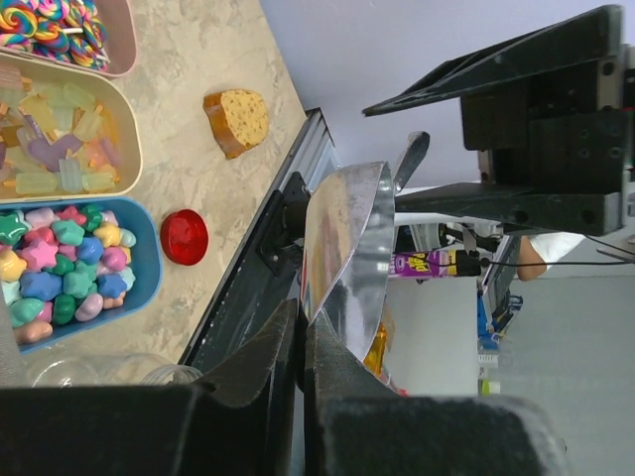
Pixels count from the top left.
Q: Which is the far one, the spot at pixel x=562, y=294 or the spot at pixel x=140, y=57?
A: The spot at pixel x=562, y=294
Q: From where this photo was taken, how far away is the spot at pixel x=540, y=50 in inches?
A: 7.4 inches
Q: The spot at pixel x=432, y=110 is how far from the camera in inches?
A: 30.0 inches
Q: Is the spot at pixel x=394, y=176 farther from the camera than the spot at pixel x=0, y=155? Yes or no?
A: No
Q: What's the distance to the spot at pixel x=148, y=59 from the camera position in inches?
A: 16.7 inches
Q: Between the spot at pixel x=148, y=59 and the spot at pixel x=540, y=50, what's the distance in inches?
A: 15.6 inches
